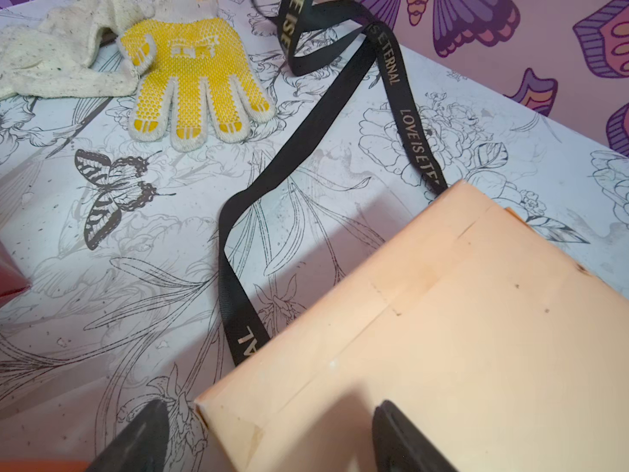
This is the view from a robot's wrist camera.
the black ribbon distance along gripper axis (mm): 80
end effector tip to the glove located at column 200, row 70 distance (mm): 292
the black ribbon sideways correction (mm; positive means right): -20
